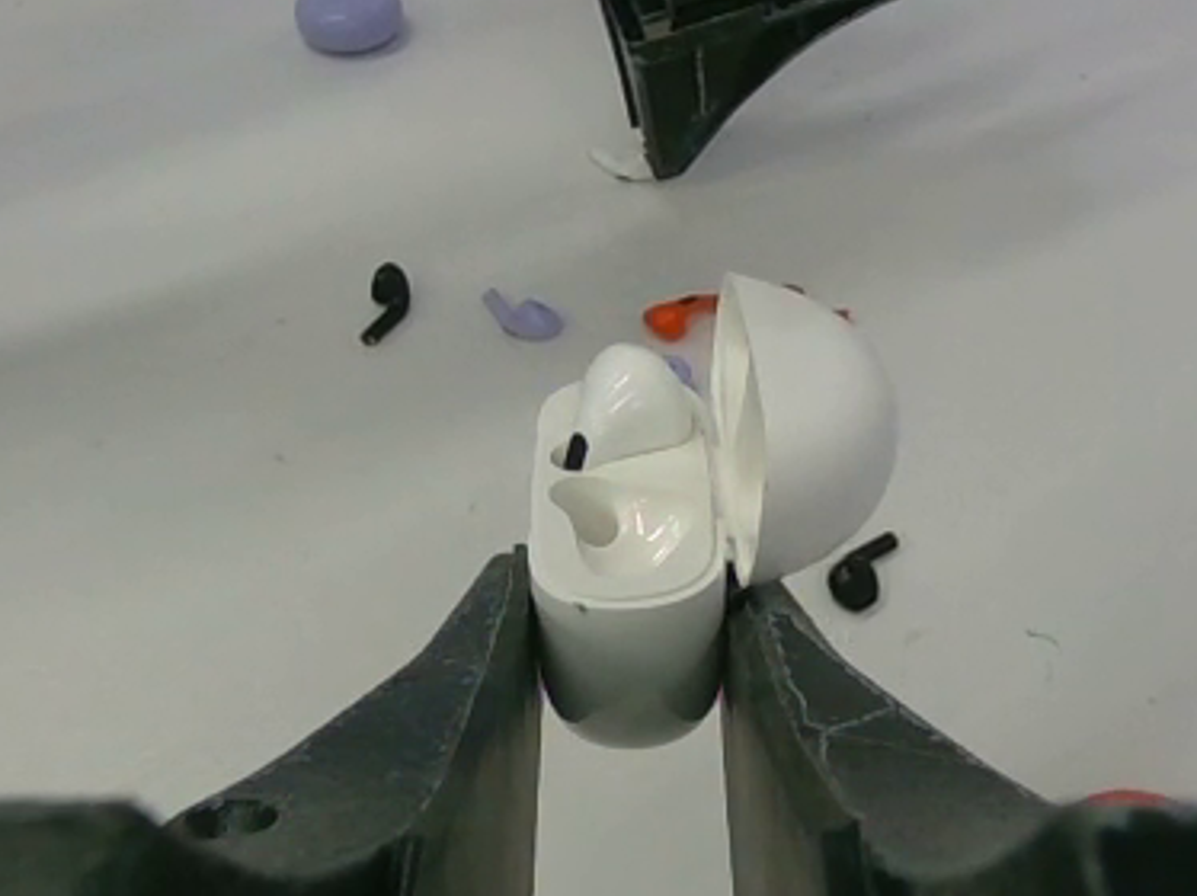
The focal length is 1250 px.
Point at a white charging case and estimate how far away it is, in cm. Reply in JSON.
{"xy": [692, 500], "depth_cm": 13.3}
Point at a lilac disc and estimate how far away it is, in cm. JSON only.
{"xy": [350, 17], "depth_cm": 56.3}
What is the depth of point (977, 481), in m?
0.407
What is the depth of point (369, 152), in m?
0.521
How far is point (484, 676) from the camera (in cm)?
10.4
